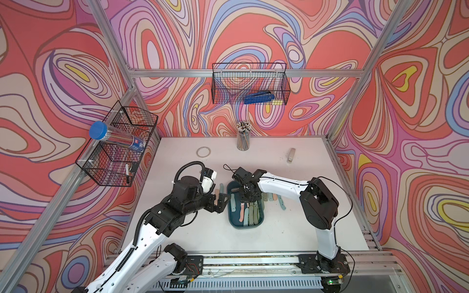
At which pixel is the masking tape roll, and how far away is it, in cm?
(203, 152), 115.1 cm
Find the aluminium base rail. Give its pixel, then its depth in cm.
(222, 265), 76.0 cm
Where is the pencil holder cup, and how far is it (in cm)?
(243, 128), 101.8 cm
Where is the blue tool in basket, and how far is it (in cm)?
(267, 96), 87.9 cm
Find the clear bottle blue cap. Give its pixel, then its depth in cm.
(99, 130), 63.3 cm
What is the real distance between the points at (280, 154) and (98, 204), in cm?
96.7
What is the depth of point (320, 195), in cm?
56.1
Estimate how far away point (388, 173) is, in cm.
78.4
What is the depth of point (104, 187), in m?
0.767
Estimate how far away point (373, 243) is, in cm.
82.3
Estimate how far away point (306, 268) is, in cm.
73.6
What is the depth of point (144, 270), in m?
0.549
